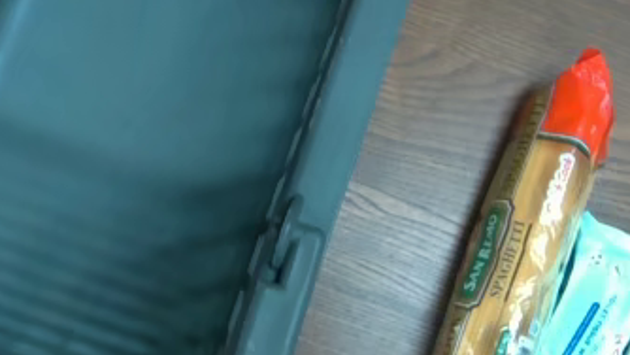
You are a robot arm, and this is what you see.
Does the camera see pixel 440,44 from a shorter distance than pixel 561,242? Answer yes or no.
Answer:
no
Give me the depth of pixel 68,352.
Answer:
approx. 16.1 in
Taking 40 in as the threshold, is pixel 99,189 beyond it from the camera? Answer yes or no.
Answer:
no
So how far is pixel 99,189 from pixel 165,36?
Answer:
approx. 4.7 in
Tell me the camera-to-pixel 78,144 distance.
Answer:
approx. 17.0 in
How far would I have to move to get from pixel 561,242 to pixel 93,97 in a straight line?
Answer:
approx. 13.3 in
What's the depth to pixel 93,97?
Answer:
approx. 17.2 in
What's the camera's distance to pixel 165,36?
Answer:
approx. 17.5 in
